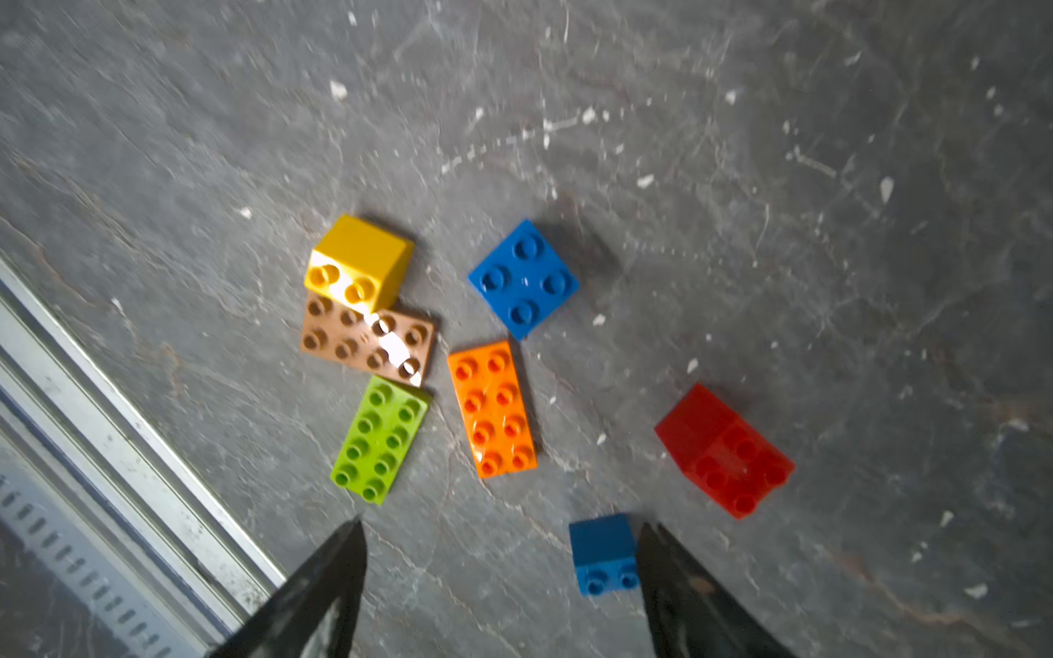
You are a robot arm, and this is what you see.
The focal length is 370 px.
Q: Could you estimate how far the yellow brick located at x=360, y=259 is from the camera, in m?
A: 0.159 m.
Q: need width of the blue brick located at x=524, y=282
Report lengths in m.
A: 0.031 m.
